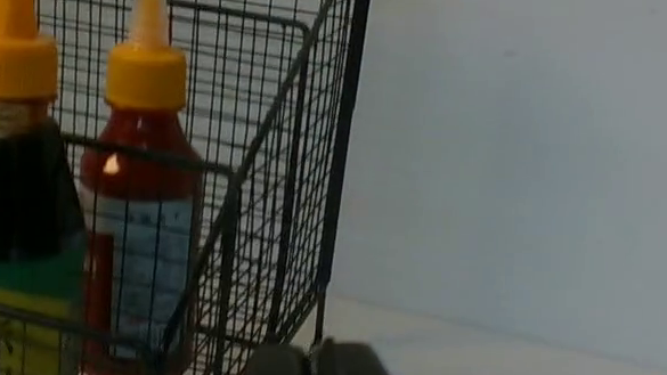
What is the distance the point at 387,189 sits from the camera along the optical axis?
60.1cm

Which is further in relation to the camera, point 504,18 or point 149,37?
point 504,18

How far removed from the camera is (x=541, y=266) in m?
0.591

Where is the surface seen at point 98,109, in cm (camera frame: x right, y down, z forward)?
(-14.1, -4.7, 61.3)

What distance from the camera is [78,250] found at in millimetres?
374

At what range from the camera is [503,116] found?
0.568 meters

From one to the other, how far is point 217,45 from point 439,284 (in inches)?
7.50

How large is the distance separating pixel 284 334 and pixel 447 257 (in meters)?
0.130

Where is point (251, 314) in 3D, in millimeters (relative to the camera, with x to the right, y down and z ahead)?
(-38, 59, 482)

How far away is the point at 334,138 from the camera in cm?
53.0

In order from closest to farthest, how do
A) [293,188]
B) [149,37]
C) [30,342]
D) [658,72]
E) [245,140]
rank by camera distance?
1. [30,342]
2. [149,37]
3. [293,188]
4. [658,72]
5. [245,140]

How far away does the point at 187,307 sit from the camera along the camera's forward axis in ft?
1.130

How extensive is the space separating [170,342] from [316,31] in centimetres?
16.7

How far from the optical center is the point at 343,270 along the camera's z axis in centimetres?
62.7

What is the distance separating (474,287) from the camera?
0.607 meters

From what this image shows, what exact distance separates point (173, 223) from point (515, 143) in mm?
234

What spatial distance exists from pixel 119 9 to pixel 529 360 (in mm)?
306

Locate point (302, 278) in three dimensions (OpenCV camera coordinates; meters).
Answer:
(-0.016, 0.047, 0.535)

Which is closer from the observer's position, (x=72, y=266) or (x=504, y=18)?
(x=72, y=266)

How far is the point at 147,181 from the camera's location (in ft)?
1.330

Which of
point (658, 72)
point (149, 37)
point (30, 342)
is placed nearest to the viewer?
point (30, 342)

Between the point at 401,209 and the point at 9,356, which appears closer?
the point at 9,356

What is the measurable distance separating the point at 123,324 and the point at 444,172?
234mm
